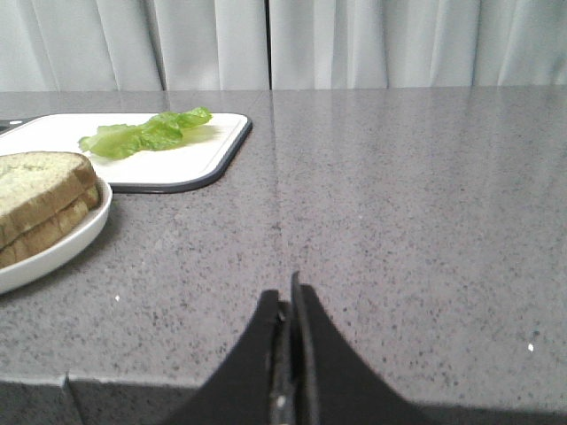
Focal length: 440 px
Query: Looking at this image, is the gripper to the left of the plate at column 24, row 272?
[A] Yes
[B] No
Result: B
Query: The thick bread at column 46, row 234 is fixed in place; which horizontal direction should the cutting board at column 190, row 167 be shifted to reach it?
[A] right
[B] left
Result: B
Query: What depth direction, closer to the camera or farther from it, takes the cutting board at column 190, row 167 to the plate at column 24, row 272?
[A] farther
[B] closer
Result: B
Query: From what you can see on screen, is the cutting board at column 190, row 167 up or down from the thick bread at column 46, row 234?
[A] up
[B] down
Result: A
Query: Does the plate at column 24, row 272 need to move down or up in the image so that it reaches the cutting board at column 190, row 167?
[A] down
[B] up
Result: B
